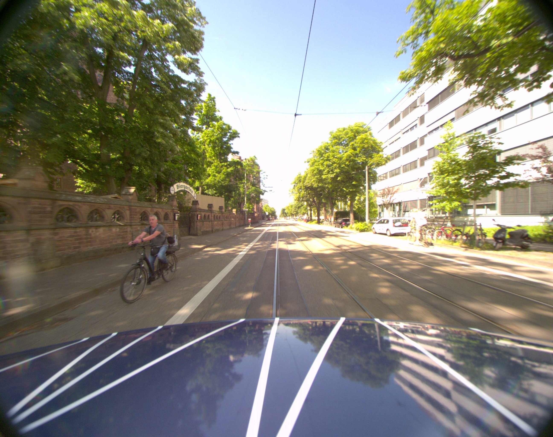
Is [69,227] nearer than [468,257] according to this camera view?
Yes

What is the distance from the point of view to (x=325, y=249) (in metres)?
9.88

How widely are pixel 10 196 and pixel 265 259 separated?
7238mm

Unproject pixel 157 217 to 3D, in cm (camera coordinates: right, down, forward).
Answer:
(-673, -20, 1092)

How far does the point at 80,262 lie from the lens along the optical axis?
21.2 ft

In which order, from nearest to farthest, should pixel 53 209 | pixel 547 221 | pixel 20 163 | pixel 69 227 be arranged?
pixel 53 209
pixel 69 227
pixel 20 163
pixel 547 221

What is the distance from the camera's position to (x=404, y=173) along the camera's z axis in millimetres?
32893

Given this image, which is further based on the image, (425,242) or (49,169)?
(49,169)

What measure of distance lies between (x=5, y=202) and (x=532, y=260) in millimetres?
16226

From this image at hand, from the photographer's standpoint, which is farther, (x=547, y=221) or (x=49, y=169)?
(x=547, y=221)

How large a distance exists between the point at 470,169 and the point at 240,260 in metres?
11.3

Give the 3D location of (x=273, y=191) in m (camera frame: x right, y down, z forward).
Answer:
(-0.94, -6.97, 46.60)

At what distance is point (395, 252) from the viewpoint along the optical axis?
890 centimetres

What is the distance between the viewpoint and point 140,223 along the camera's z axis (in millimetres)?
9613

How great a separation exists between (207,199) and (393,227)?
859 inches

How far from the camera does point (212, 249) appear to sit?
11.0 meters

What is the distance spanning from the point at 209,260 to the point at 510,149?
82.4 feet

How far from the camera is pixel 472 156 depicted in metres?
9.32

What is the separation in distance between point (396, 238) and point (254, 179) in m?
37.4

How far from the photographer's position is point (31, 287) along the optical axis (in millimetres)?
4629

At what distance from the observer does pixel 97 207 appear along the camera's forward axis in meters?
7.14

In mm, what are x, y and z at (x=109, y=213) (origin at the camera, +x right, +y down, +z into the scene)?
(-6655, -273, 7703)

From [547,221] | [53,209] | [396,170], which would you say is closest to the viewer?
[53,209]
